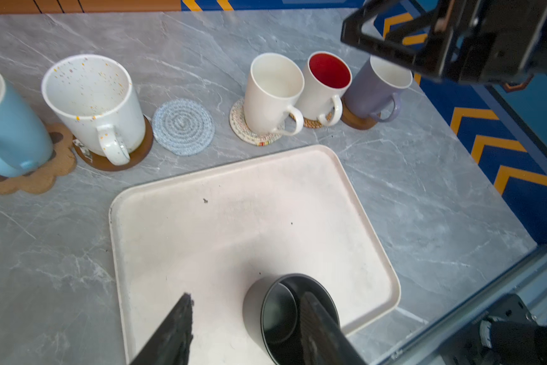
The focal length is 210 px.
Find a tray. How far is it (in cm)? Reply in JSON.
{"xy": [207, 230], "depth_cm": 31.1}
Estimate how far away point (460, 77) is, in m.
0.13
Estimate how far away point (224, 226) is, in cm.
31.8
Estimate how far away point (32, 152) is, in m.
0.26
